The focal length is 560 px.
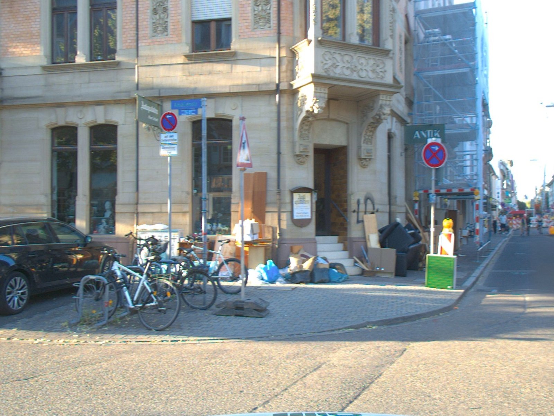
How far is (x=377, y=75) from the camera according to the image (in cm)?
1396

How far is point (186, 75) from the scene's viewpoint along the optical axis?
47.9 feet

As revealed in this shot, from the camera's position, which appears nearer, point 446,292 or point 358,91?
point 446,292

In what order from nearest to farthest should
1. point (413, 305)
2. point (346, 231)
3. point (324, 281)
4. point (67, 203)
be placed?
point (413, 305)
point (324, 281)
point (346, 231)
point (67, 203)

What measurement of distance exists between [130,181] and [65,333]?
7792mm

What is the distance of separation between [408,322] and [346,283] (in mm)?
4111

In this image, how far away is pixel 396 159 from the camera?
17583mm

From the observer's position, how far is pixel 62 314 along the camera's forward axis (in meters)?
8.98

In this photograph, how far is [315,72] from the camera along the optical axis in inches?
521

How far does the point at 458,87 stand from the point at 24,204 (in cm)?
1435

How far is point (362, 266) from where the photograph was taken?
14287 millimetres

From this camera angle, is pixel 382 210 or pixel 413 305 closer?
pixel 413 305

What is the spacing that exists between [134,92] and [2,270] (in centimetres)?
728

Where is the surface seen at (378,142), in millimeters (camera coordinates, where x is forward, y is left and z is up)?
(15200, -2781, 1694)

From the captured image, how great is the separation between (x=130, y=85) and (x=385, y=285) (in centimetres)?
843

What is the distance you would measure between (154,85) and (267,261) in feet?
17.7

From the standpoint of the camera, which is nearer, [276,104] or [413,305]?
[413,305]

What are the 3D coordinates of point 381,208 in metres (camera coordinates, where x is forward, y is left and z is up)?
(15.46, -2.91, -0.02)

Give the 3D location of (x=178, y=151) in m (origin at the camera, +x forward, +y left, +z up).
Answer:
(11.88, 2.09, 1.14)

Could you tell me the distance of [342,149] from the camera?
15.2 metres

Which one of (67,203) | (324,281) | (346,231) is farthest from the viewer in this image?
(67,203)

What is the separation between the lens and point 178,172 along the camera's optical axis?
14639 mm

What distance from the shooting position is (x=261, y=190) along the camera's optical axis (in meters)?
14.0
